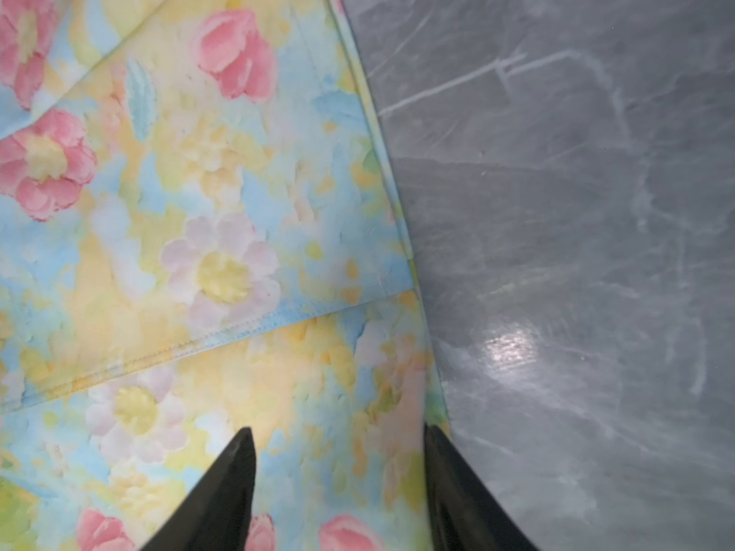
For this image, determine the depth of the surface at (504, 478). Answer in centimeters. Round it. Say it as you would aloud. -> Fourteen centimetres
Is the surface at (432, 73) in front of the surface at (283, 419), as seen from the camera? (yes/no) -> Yes
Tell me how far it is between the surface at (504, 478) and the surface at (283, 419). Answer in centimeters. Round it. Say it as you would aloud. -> Ten centimetres
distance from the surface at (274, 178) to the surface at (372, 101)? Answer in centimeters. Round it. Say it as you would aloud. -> Five centimetres
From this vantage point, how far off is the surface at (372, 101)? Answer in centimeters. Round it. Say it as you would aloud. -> Eleven centimetres
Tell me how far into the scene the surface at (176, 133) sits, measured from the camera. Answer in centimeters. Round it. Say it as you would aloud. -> Twelve centimetres
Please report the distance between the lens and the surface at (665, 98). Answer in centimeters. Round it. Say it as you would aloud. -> Ten centimetres
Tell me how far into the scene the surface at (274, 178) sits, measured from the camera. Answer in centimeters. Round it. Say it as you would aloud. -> Twelve centimetres
